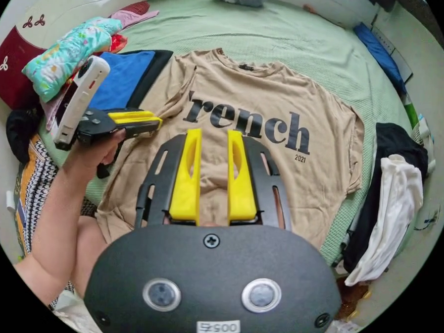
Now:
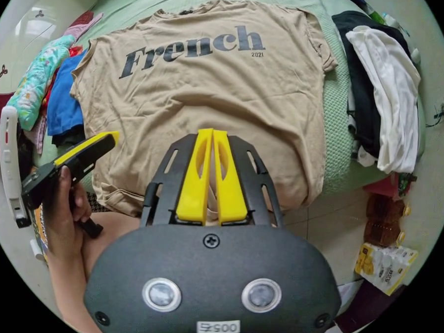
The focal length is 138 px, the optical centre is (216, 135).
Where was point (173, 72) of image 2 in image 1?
[216, 143]
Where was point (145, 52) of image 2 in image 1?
[192, 98]
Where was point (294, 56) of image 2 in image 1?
[330, 170]
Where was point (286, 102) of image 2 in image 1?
[303, 216]
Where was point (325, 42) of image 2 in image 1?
[361, 158]
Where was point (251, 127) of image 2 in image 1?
hidden
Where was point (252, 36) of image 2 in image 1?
[302, 133]
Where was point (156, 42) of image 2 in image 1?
[206, 92]
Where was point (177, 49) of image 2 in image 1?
[227, 115]
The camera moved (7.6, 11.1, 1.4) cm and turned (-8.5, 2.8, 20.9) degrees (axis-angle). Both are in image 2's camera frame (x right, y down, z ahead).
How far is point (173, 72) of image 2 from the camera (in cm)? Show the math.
Same point in image 1: (216, 143)
Lens distortion: too large to triangulate
Depth by eye ~ 27.0 cm
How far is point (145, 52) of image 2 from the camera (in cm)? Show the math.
Same point in image 1: (192, 98)
Lens distortion: too large to triangulate
Depth by eye ~ 29.6 cm
